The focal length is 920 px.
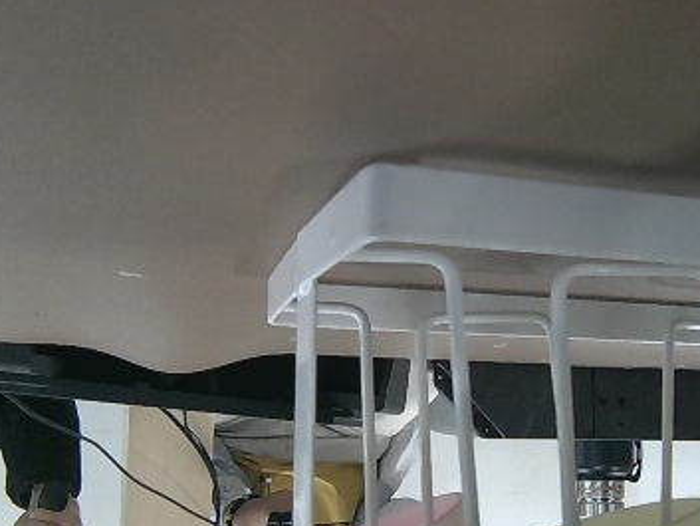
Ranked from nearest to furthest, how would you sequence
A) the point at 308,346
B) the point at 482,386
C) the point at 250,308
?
the point at 308,346
the point at 250,308
the point at 482,386

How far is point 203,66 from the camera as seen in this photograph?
13.4 centimetres

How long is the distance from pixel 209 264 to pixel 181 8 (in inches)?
6.27

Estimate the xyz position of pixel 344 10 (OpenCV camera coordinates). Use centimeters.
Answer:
(0.0, -3.0, 11.6)

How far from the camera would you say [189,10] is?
0.118m

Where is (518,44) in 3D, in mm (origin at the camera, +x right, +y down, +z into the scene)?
(22, -29, 123)

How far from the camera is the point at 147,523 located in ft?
3.466

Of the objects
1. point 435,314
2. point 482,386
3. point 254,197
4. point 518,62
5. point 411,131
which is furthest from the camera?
point 482,386

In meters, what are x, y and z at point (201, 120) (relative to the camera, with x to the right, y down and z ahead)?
(-0.024, -0.023, 0.156)

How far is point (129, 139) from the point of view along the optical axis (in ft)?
0.549

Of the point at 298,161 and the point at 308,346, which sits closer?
the point at 298,161

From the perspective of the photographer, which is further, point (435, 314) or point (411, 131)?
point (435, 314)

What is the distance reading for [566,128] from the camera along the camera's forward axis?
15.2 centimetres

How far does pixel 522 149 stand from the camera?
164mm

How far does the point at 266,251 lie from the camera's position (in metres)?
0.253

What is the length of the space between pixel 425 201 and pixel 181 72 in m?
0.051

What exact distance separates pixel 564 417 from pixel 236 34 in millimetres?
116

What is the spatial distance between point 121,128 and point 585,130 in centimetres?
7.7

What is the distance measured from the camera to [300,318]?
0.750 ft

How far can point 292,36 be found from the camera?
0.124m

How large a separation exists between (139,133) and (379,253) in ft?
0.176

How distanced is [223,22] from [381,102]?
0.104 feet

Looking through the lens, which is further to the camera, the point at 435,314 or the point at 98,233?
the point at 435,314
